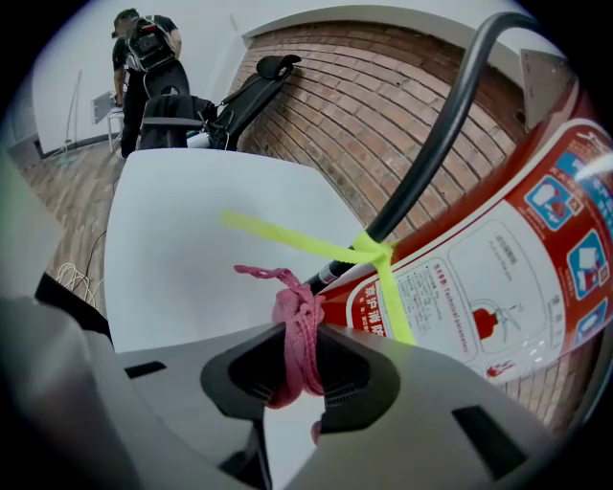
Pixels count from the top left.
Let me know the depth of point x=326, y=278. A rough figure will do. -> 0.12 metres
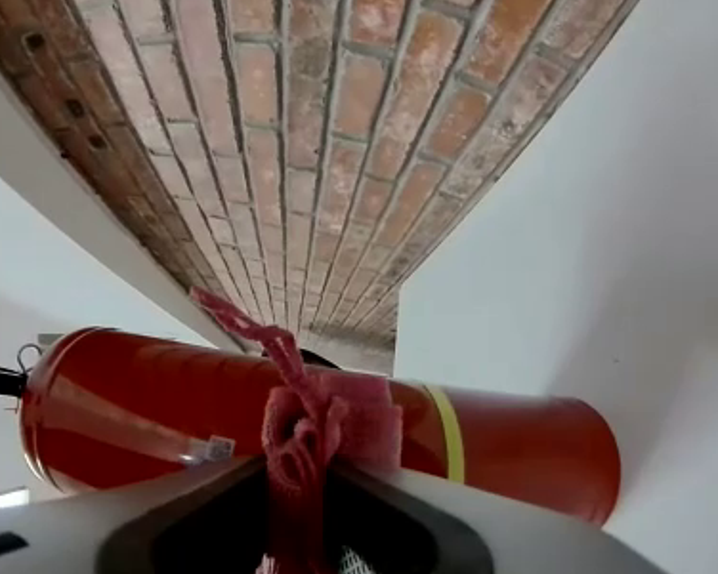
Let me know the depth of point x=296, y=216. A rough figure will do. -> 0.54 metres
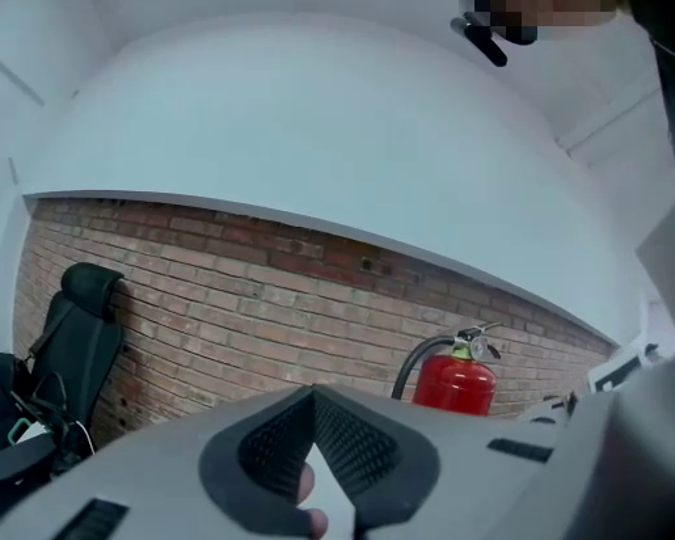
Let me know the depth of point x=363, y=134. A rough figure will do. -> 0.60 metres
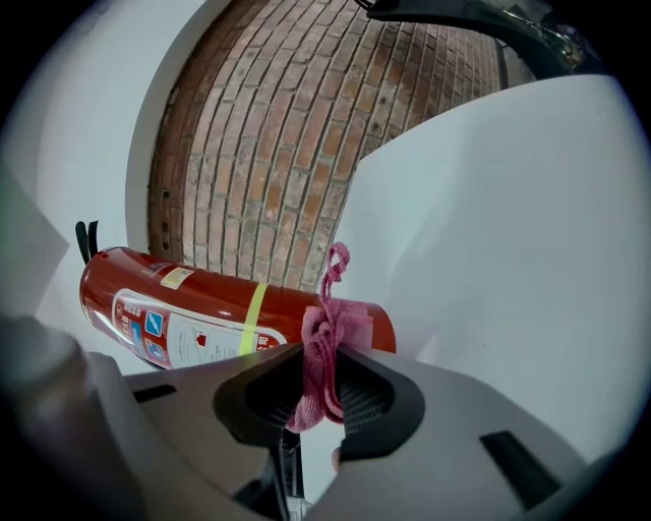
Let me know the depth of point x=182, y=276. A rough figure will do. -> 0.13 metres
